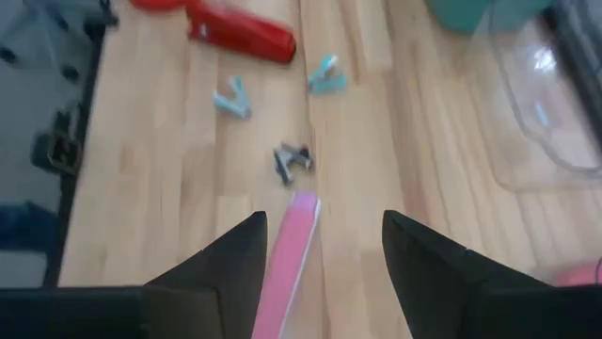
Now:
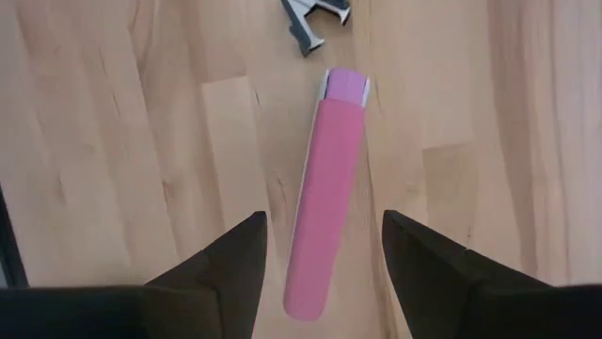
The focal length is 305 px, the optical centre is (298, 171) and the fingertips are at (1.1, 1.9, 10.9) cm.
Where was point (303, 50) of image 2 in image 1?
[284, 183]
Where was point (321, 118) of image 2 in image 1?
[287, 216]
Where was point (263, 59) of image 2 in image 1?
[259, 185]
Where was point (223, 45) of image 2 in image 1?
[236, 175]
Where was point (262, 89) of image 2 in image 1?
[256, 202]
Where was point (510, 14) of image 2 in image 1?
[411, 172]
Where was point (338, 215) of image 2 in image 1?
[290, 283]
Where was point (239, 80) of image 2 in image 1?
[243, 196]
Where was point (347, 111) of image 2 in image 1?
[303, 214]
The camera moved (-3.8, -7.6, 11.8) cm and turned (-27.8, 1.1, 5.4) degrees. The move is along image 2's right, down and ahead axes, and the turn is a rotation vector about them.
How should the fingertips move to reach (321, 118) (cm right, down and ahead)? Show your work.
Same point in image 1: (287, 216)
Lens distortion: small
Without the rotation = (287, 216) rotated by (27.8, -1.1, -5.4) degrees = (278, 65)
Parallax in y = 65 − 118 = -53 px
Pixels from centre = 65 − 171 = -106 px
Depth = (focal length × move down − pixels from centre × move ahead) ÷ parallax = (305 × (-7.6) − (-106) × 11.8) ÷ (-53) = (-2318 − (-1250.8)) ÷ (-53) = -1067.2 ÷ (-53) = 20.1 cm
Right of the camera = (x − centre x) × depth ÷ focal length = (321 − 298) × 20.1 ÷ 305 = 1.5 cm
Down from the camera = (y − centre y) × depth ÷ focal length = (118 − 171) × 20.1 ÷ 305 = -3.5 cm
Offset = (right, down, depth) − fingertips = (1.5, -3.5, 20.1) − (1.1, 1.9, 10.9) = (0.4, -5.4, 9.2) cm
Would closing now pinch that exact spot? no
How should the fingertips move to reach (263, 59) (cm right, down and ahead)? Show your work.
Same point in image 1: (259, 185)
Lens distortion: small
Without the rotation = (259, 185) rotated by (27.8, -1.1, -5.4) degrees = (243, 32)
Parallax in y = 32 − 59 = -27 px
Pixels from centre = 32 − 171 = -139 px
Depth = (focal length × move down − pixels from centre × move ahead) ÷ parallax = (305 × (-7.6) − (-139) × 11.8) ÷ (-27) = (-2318 − (-1640.2)) ÷ (-27) = -677.8 ÷ (-27) = 25.1 cm
Right of the camera = (x − centre x) × depth ÷ focal length = (263 − 298) × 25.1 ÷ 305 = -2.9 cm
Down from the camera = (y − centre y) × depth ÷ focal length = (59 − 171) × 25.1 ÷ 305 = -9.2 cm
Offset = (right, down, depth) − fingertips = (-2.9, -9.2, 25.1) − (1.1, 1.9, 10.9) = (-4.0, -11.1, 14.2) cm
Would closing now pinch that exact spot? no
